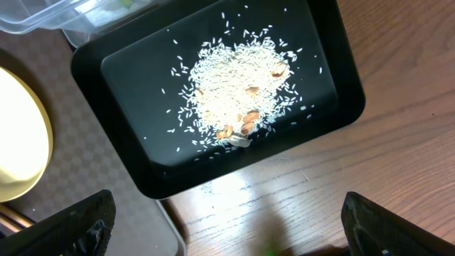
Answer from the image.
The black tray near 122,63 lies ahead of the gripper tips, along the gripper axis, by 20.3 cm.
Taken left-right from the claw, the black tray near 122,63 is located 12.2 cm left.
